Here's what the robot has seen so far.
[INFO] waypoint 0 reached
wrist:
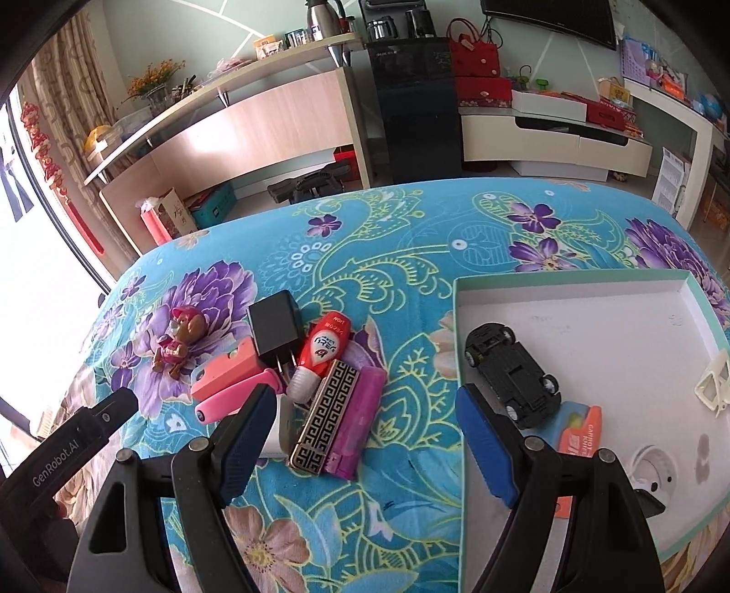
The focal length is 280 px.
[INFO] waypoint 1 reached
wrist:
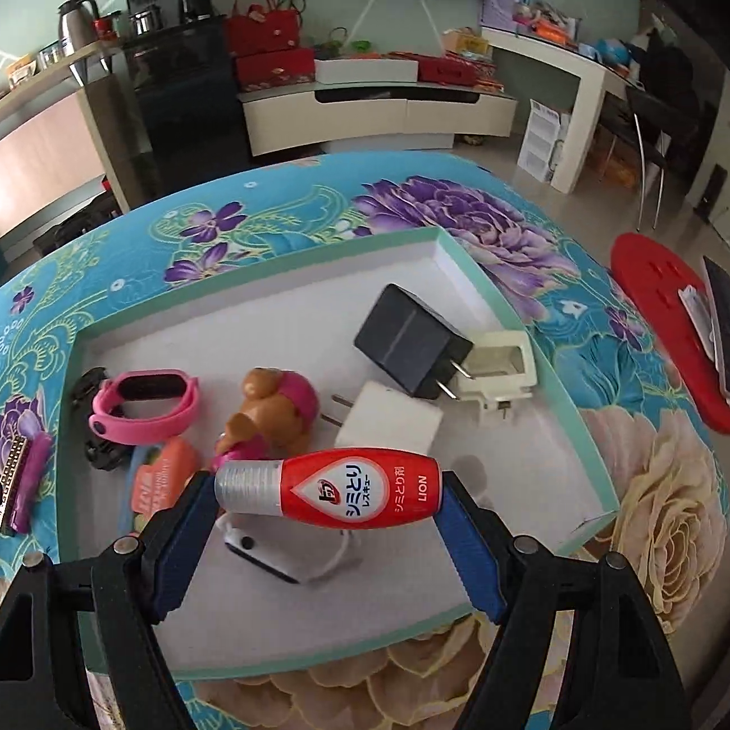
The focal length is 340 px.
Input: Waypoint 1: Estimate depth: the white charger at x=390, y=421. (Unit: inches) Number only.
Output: 6
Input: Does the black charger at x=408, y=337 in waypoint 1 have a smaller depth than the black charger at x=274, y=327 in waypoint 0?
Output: yes
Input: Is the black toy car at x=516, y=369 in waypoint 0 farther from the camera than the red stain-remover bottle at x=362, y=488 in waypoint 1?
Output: yes
